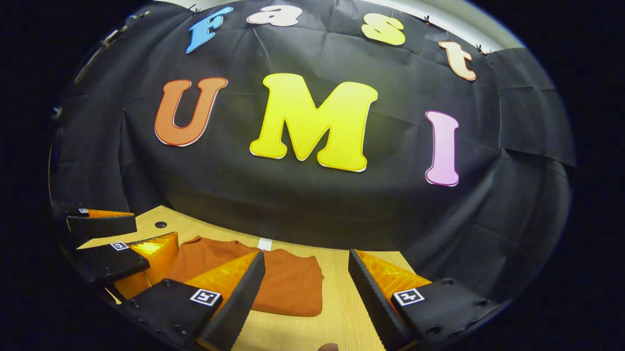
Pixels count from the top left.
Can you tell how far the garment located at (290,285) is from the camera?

41.9 cm

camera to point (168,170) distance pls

55.3 cm

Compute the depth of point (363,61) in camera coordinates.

50.0 cm

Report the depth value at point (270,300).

34.1 cm

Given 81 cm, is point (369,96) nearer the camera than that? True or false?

True

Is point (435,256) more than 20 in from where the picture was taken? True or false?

True

